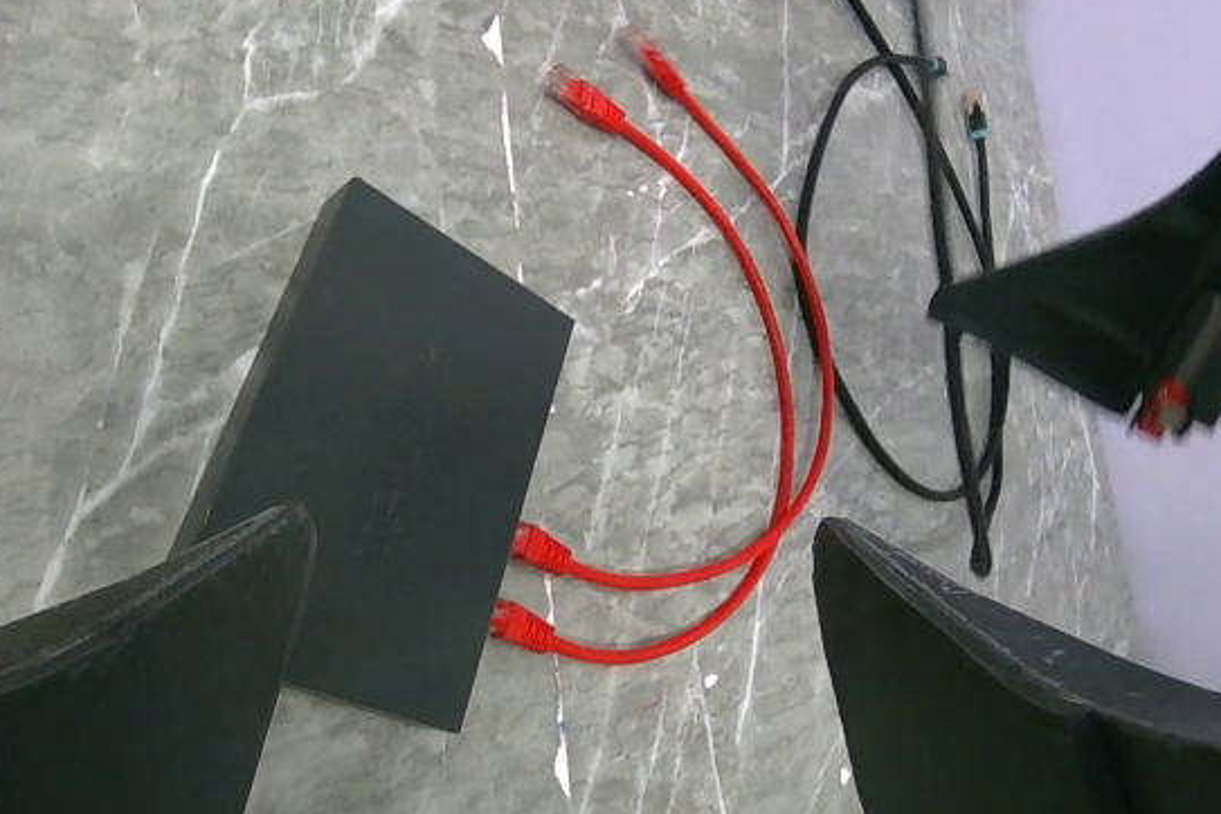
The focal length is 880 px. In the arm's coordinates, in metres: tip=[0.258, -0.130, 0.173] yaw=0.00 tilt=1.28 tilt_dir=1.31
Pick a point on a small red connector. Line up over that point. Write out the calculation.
Small red connector: at (518, 623)
Going straight down, the gripper lands at: (231, 600)
Offset right in the image ≈ 0.096 m
Offset up in the image ≈ -0.001 m
Image right, in the arm's axes = (cos(yaw), sin(yaw)) = (cos(0.00), sin(0.00)) = (1.000, 0.000)
Image up, in the arm's axes = (-sin(yaw), cos(yaw)) = (0.000, 1.000)
Move = offset right × image right + offset up × image up = 0.096 × (1.000, 0.000) + (-0.001) × (0.000, 1.000) = (0.096, -0.001) m
Goal = tip + move = (0.258, -0.130) + (0.096, -0.001) = (0.354, -0.131) m
Distance to move = √(0.096² + (-0.001)²) = 0.096 m
Already lined up (within 0.02 m)? 0.096 ≥ 0.02, so no
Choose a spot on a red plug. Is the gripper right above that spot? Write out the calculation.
Red plug: at (567, 88)
Going straight down, the gripper lands at: (231, 600)
Offset right in the image ≈ 0.109 m
Offset up in the image ≈ 0.232 m
Image right, in the arm's axes = (cos(yaw), sin(yaw)) = (cos(0.00), sin(0.00)) = (1.000, 0.000)
Image up, in the arm's axes = (-sin(yaw), cos(yaw)) = (0.000, 1.000)
Move = offset right × image right + offset up × image up = 0.109 × (1.000, 0.000) + 0.232 × (0.000, 1.000) = (0.109, 0.232) m
Goal = tip + move = (0.258, -0.130) + (0.109, 0.232) = (0.367, 0.102) m
Distance to move = √(0.109² + 0.232²) = 0.256 m
Lined up (within 0.02 m)? 0.256 ≥ 0.02, so no
